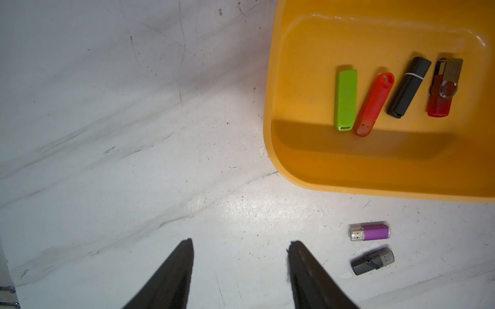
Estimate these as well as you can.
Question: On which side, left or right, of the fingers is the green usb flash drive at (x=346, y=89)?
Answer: Right

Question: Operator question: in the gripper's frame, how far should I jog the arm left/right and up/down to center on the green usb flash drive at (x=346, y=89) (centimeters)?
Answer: 10.6 centimeters right / 6.1 centimeters up

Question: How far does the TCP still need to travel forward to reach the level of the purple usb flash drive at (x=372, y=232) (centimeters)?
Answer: 9.2 centimeters

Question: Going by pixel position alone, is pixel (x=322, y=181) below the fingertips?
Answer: No

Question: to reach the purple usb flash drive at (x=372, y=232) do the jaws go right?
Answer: Yes

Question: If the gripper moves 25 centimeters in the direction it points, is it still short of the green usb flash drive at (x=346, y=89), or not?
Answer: No

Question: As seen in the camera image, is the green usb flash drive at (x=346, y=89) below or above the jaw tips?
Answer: Above

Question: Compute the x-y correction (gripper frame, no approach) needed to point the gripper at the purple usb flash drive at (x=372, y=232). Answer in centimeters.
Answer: 16.3 centimeters right / 9.7 centimeters down

